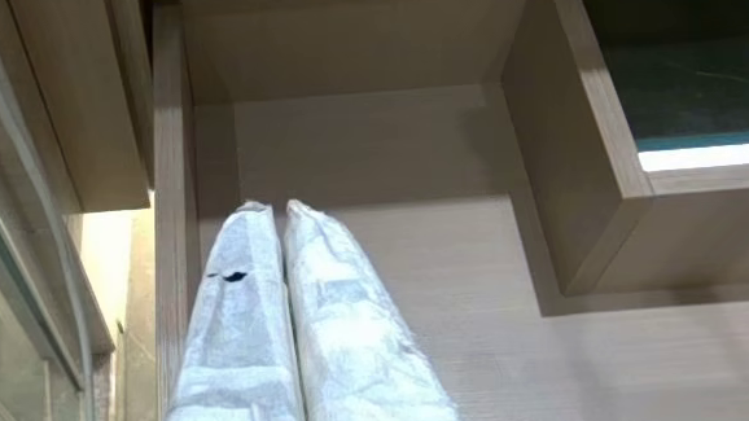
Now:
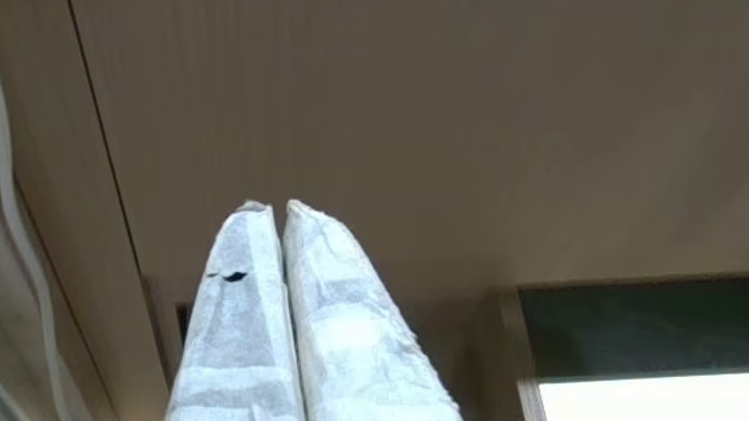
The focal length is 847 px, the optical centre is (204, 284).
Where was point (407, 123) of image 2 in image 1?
out of view
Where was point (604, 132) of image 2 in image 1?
out of view
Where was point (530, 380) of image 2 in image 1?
[600, 74]
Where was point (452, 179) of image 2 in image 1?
out of view
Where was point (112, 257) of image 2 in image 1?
out of view
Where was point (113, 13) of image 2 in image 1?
out of view
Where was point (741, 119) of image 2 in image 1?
out of view
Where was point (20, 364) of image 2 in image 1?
out of view
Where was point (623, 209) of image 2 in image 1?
out of view
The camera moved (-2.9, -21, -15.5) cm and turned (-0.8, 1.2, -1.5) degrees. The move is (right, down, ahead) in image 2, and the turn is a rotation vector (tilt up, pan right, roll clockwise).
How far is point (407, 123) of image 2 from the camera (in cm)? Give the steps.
Match in image 1: out of view, so can't triangulate
Estimated depth ≈ 47.6 cm
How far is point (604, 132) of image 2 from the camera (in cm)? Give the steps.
Match in image 1: out of view, so can't triangulate
Estimated depth ≈ 48.9 cm
